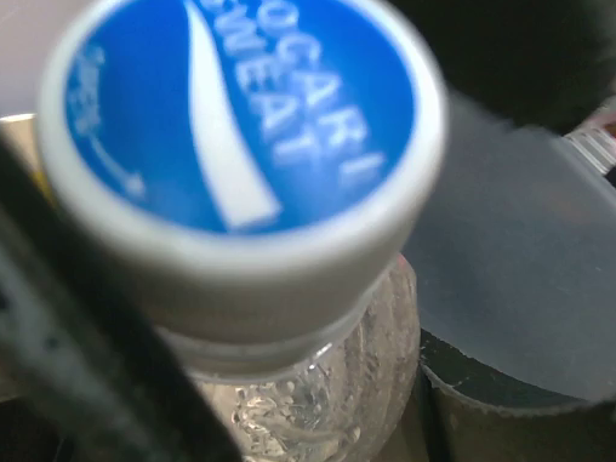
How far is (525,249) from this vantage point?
56.5 centimetres

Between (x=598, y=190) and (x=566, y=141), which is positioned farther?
(x=566, y=141)

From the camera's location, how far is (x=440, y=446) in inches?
2.72

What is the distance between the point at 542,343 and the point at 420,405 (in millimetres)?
475

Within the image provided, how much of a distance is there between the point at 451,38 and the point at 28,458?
77 millimetres

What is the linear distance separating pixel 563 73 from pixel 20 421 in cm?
7.8

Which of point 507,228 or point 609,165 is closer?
point 507,228

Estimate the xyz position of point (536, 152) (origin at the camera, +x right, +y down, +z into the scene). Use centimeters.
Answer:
(32.4, -11.2, 67.9)

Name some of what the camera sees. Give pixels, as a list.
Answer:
- wet bottle (317,394)
- cap (245,115)

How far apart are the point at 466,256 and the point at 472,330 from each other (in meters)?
0.091

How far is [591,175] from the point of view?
667mm

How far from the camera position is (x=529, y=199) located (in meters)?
0.616

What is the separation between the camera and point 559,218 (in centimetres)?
60.6

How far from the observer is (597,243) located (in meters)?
0.590

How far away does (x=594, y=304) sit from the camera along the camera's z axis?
53.4 cm

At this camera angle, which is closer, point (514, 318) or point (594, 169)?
point (514, 318)

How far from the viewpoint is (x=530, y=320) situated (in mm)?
507

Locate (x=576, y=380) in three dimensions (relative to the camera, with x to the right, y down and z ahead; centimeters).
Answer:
(26.2, 14.6, 47.5)
